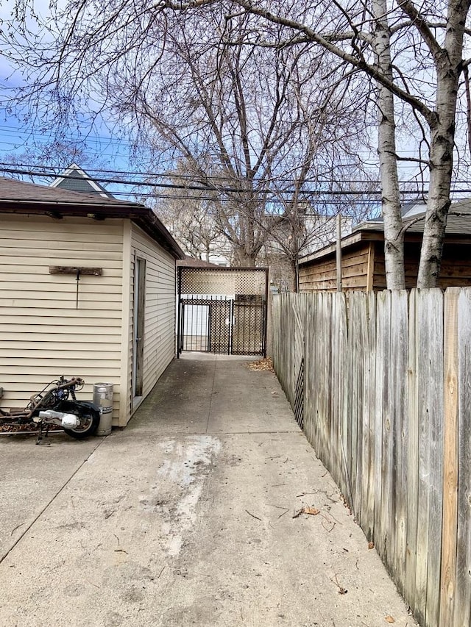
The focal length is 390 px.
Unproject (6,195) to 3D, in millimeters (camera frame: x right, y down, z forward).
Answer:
(-2907, -1498, 4973)

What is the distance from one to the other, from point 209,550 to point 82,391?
3.14 m

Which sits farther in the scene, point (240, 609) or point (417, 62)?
point (417, 62)

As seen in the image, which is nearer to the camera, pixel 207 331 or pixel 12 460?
pixel 12 460

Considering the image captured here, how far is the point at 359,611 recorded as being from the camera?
2.06m

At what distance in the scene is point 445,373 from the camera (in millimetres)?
1737

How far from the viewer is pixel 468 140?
198 inches

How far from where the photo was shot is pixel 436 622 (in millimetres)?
1781

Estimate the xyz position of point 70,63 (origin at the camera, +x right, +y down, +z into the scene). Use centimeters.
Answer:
(-162, -246, 384)

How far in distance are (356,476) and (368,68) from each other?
11.8 ft

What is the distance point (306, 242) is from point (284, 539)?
1035cm

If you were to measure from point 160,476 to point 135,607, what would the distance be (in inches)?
63.1

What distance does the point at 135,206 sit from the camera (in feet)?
15.6

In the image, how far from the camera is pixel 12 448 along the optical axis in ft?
14.2

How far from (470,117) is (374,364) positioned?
154 inches

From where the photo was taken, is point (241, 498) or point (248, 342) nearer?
point (241, 498)

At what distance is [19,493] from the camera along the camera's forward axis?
3277mm

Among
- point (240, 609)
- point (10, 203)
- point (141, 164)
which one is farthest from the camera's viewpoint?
point (141, 164)

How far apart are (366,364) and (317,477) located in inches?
59.1

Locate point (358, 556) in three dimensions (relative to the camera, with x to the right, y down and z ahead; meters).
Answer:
(0.80, 1.58, 2.54)

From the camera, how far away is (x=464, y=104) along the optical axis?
527 centimetres

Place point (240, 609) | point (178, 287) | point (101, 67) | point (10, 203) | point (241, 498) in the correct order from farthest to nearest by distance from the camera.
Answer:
1. point (178, 287)
2. point (10, 203)
3. point (101, 67)
4. point (241, 498)
5. point (240, 609)

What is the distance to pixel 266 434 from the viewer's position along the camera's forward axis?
16.2 feet
